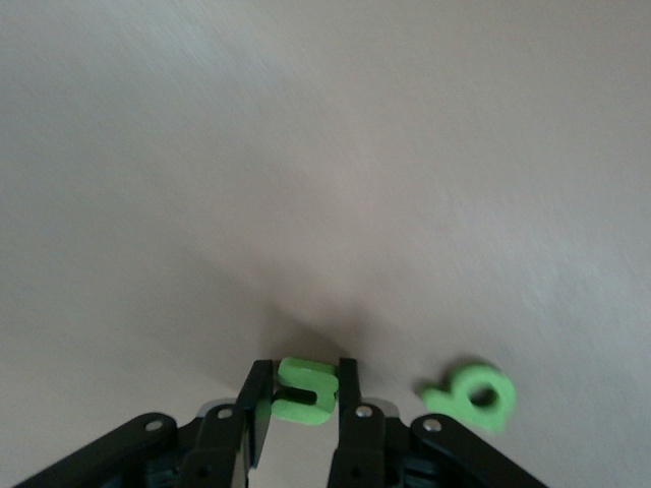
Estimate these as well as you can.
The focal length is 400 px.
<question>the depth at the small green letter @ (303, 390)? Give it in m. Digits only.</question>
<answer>0.157</answer>
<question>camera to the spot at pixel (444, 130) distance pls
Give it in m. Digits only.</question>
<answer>0.143</answer>
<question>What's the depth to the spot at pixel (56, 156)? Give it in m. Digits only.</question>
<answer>0.152</answer>
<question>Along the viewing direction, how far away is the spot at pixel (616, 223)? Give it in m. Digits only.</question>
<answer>0.144</answer>
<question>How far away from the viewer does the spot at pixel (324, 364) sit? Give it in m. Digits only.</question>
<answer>0.156</answer>
